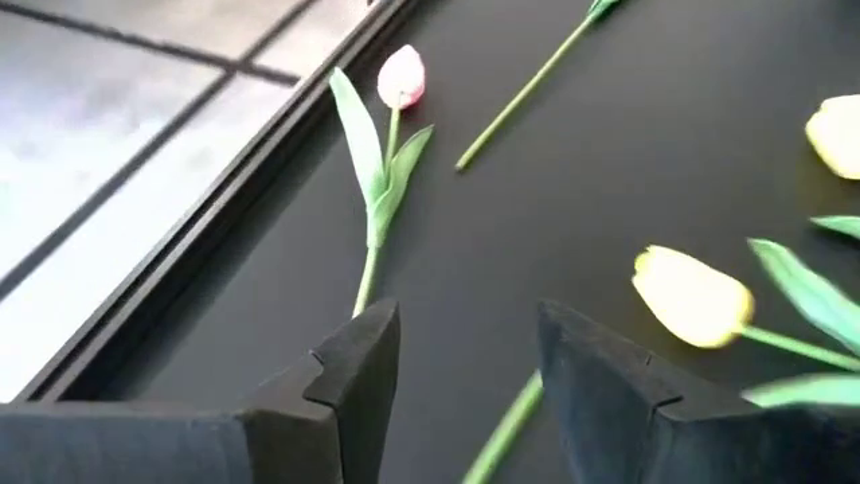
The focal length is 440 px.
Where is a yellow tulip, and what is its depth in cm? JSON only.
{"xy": [696, 297], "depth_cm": 17.7}
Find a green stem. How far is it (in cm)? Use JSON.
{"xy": [766, 336], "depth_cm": 18.3}
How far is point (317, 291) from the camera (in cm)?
22.5
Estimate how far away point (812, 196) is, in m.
0.232
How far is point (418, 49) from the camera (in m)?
0.336
